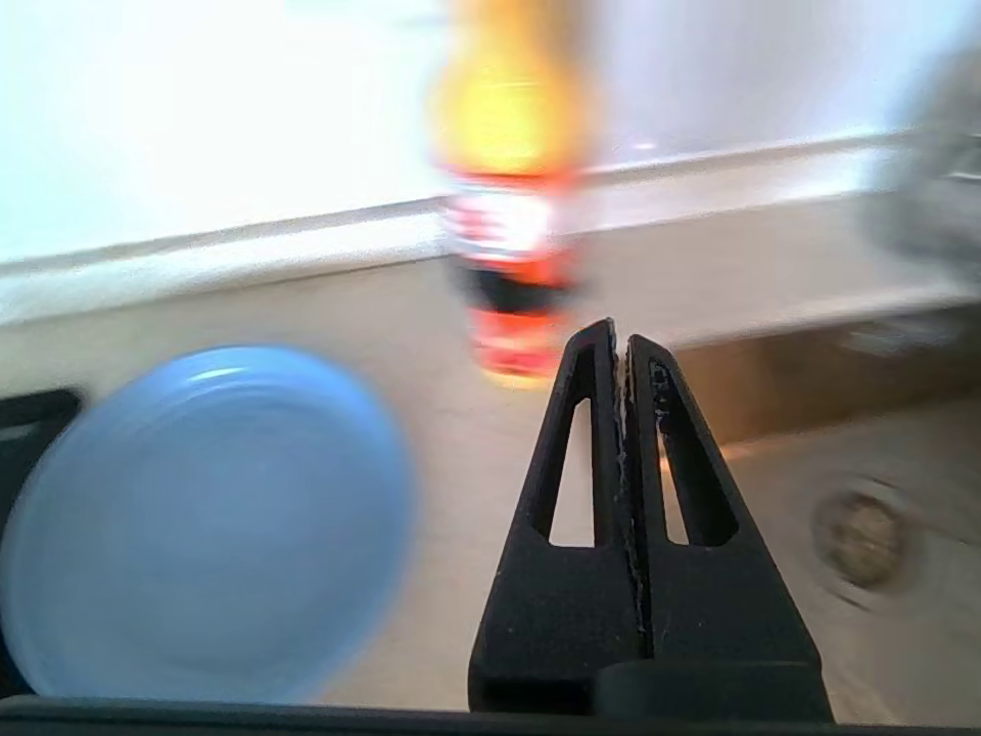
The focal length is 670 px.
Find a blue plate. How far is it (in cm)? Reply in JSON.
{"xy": [199, 521], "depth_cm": 35.8}
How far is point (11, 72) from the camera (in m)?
0.315
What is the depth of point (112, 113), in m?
0.342
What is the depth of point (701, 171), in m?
0.439
